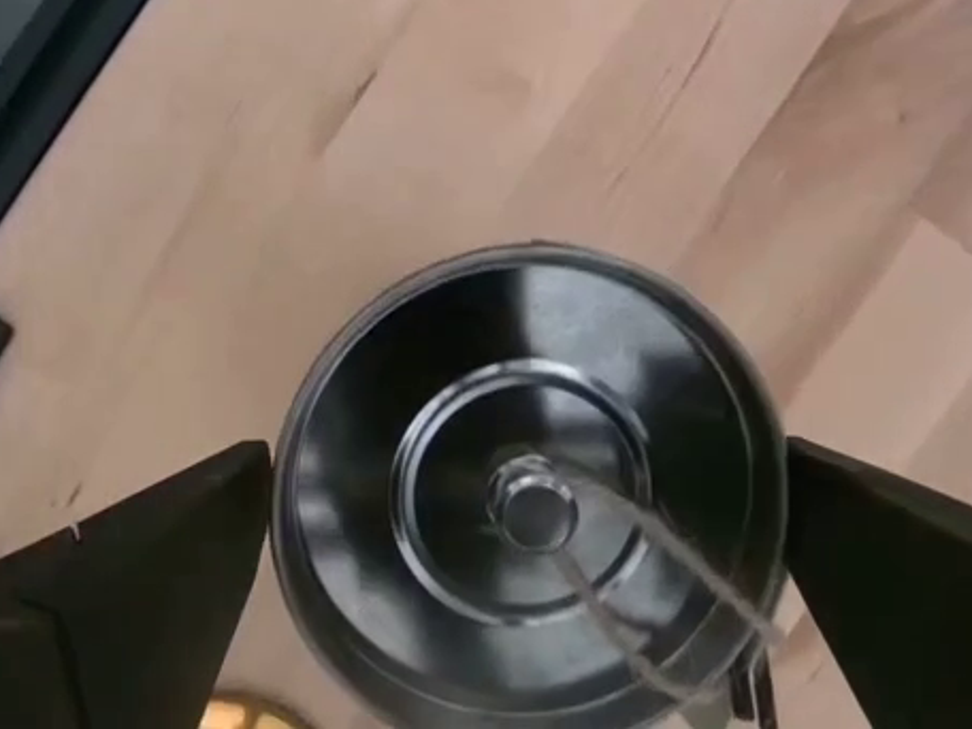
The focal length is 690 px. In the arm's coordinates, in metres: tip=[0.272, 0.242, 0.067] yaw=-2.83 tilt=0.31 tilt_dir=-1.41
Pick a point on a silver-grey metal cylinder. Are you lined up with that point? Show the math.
Silver-grey metal cylinder: pixel (525, 504)
Going straight down, the gripper lands at: (523, 467)
Error right in the picture: about -0.001 m
Error up in the picture: about -0.003 m
Picture right, in the arm's axes = (cos(yaw), sin(yaw)) = (cos(-2.83), sin(-2.83)) = (-0.952, -0.307)
Picture up, in the arm's axes = (-sin(yaw), cos(yaw)) = (0.307, -0.952)
Move = error right * picture right + error up * picture up = -0.001 * (-0.952, -0.307) + (-0.003) * (0.307, -0.952) = (0.000, 0.003) m
Goal = tip + move = (0.272, 0.242) + (0.000, 0.003) = (0.272, 0.245) m
Distance to move = sqrt(0.000^2 + 0.003^2) = 0.003 m
Lined up (within 0.02 m)? 0.003 < 0.02, so yes
